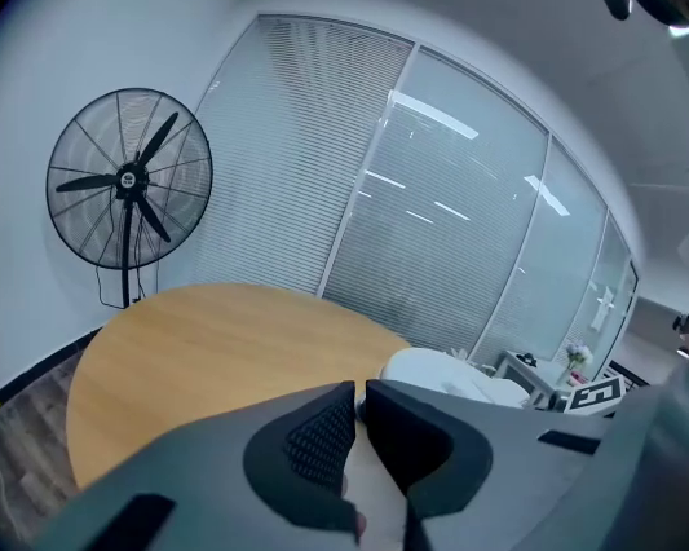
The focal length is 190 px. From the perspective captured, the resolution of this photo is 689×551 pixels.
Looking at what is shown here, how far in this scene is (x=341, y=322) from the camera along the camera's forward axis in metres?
0.743

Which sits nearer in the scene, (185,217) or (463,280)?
(185,217)

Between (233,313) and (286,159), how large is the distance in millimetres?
762

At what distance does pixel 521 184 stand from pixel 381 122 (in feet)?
3.045

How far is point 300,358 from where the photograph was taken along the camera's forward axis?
0.457 m

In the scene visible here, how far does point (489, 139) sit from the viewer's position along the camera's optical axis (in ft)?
2.769

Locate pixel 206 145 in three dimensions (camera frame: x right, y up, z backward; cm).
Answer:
(-62.1, 58.6, -69.5)

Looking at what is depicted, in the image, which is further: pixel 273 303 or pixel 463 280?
pixel 463 280

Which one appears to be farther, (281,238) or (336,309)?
(281,238)

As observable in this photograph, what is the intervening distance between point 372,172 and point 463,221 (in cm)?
55.0

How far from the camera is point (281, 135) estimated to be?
849 mm

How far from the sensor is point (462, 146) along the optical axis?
0.861 m

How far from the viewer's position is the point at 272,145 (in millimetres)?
859

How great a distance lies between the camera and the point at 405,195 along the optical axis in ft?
3.019

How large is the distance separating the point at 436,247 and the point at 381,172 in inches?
18.76

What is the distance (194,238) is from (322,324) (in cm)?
87.8

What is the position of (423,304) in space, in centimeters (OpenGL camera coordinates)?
(44.1, -16.1, -103.3)

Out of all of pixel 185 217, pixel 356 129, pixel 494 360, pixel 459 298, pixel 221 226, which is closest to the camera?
pixel 185 217

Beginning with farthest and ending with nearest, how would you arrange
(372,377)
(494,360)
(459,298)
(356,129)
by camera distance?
1. (494,360)
2. (459,298)
3. (356,129)
4. (372,377)

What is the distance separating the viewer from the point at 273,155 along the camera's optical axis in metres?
0.870

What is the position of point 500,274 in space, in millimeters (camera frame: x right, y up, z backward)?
(967, 16, -1006)

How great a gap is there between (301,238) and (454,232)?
0.803 metres

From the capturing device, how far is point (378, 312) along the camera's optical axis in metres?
1.037
